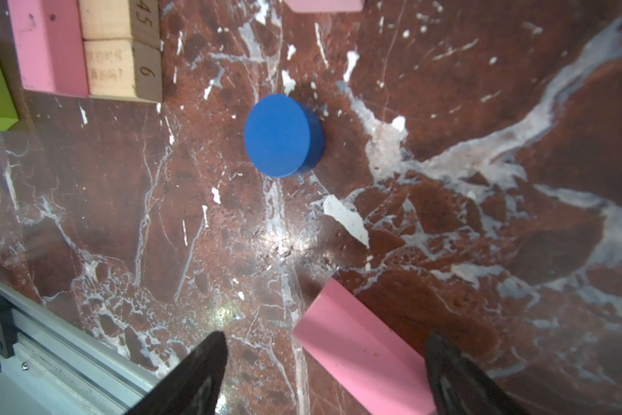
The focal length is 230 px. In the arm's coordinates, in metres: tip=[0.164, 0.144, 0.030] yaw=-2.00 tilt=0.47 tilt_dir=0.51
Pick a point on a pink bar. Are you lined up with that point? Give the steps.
Pink bar: pixel (378, 368)
Spot straight below the gripper: (327, 330)
Gap right in the picture ~ 0.022 m
Gap up in the picture ~ -0.010 m
Picture right, in the arm's axes = (cos(yaw), sin(yaw)) = (cos(-2.00), sin(-2.00)) = (-0.416, -0.909)
Picture up, in the arm's axes = (-sin(yaw), cos(yaw)) = (0.909, -0.416)
Move = gap right * picture right + gap up * picture up = 0.022 * (-0.416, -0.909) + (-0.010) * (0.909, -0.416) = (-0.018, -0.016) m
Target = tip + move = (0.164, 0.144) + (-0.018, -0.016) = (0.146, 0.128) m
Distance to move = sqrt((-0.018)**2 + (-0.016)**2) = 0.024 m
Lined up (within 0.02 m)? 0.024 >= 0.02, so no
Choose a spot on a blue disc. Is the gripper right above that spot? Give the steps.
Blue disc: pixel (284, 137)
Spot straight below the gripper: (327, 330)
Gap right in the picture ~ -0.017 m
Gap up in the picture ~ 0.077 m
Picture right, in the arm's axes = (cos(yaw), sin(yaw)) = (cos(-2.00), sin(-2.00)) = (-0.416, -0.909)
Picture up, in the arm's axes = (-sin(yaw), cos(yaw)) = (0.909, -0.416)
Move = gap right * picture right + gap up * picture up = -0.017 * (-0.416, -0.909) + 0.077 * (0.909, -0.416) = (0.077, -0.017) m
Target = tip + move = (0.164, 0.144) + (0.077, -0.017) = (0.241, 0.127) m
Distance to move = sqrt(0.077**2 + (-0.017)**2) = 0.079 m
Lined up (within 0.02 m)? 0.079 >= 0.02, so no
